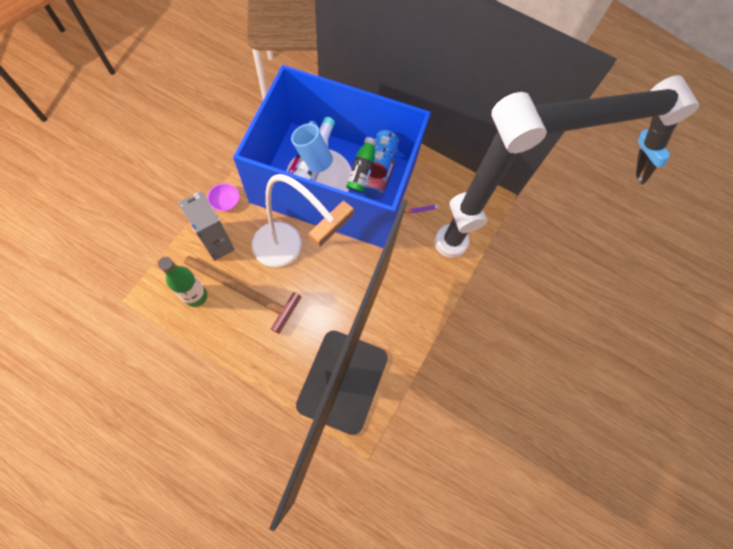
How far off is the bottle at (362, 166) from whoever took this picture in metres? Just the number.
1.17
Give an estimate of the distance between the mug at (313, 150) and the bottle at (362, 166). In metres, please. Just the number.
0.13
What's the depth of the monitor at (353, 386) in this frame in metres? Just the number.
1.13
